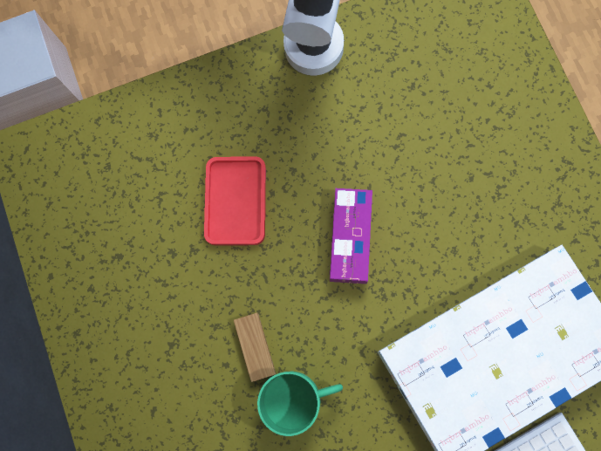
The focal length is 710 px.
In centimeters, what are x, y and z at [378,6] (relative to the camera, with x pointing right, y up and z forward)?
(13.1, 37.1, 119.7)

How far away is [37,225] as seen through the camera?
1149 mm

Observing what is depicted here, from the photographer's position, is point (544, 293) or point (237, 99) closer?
point (544, 293)

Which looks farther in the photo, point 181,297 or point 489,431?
point 181,297

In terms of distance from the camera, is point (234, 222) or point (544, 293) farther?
point (234, 222)

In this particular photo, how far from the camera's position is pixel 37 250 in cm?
114.1

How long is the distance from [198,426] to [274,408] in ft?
0.389

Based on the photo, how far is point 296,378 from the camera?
3.548 ft

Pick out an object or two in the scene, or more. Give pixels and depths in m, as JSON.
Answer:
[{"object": "mug", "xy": [290, 402], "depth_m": 1.075}, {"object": "box", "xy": [506, 357], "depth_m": 1.021}, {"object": "block", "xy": [255, 347], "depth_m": 1.077}]

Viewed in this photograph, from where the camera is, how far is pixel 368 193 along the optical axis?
1.095 metres

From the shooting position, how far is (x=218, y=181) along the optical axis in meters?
1.147

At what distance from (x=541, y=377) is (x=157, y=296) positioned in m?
0.587

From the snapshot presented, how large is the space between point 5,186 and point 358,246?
588 mm

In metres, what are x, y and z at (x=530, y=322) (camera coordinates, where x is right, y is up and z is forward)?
(0.333, -0.140, 1.029)

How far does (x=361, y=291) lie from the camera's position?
1.106 metres

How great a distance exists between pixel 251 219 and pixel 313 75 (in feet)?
0.860

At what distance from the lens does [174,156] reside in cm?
116.2

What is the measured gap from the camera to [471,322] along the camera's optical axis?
1.032 meters
